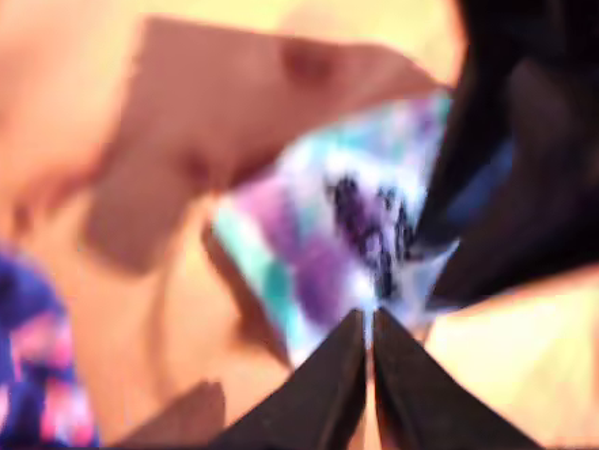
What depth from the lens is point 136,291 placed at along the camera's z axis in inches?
10.00

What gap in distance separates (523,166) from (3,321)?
17.5cm

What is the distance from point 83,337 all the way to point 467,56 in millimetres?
182

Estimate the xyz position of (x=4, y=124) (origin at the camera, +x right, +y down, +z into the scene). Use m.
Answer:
(-0.118, -0.041, 0.260)

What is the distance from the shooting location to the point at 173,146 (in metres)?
0.264

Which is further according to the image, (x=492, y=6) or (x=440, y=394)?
(x=492, y=6)

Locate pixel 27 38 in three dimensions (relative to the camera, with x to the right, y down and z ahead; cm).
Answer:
(-11.3, -7.8, 26.6)

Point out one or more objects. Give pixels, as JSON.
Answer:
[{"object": "tie-dye sock", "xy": [313, 248]}]

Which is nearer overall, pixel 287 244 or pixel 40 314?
pixel 40 314

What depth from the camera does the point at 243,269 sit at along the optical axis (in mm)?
259

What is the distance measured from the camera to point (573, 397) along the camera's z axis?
264mm

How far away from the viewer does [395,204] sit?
258 millimetres

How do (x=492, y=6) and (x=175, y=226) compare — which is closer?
(x=492, y=6)

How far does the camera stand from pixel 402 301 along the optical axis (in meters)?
0.255

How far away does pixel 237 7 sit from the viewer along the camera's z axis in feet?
0.905

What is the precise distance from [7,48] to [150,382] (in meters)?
0.149

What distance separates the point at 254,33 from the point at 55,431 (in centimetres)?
17.7

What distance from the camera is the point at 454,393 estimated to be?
9.3cm
